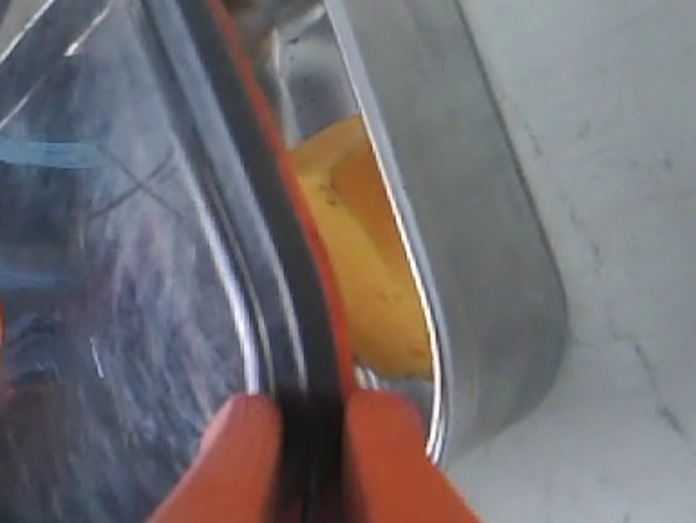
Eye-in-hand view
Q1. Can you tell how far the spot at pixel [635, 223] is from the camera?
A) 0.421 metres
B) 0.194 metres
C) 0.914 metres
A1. B

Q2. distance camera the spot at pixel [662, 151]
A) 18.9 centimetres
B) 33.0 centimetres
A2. A

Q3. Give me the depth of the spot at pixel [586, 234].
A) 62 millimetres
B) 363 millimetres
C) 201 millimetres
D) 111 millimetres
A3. C

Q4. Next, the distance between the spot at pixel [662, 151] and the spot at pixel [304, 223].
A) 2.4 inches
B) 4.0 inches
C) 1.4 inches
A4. B

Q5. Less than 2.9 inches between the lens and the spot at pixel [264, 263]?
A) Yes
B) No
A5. B

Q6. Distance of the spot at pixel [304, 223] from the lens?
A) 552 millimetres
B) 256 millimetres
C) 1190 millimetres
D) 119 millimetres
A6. D

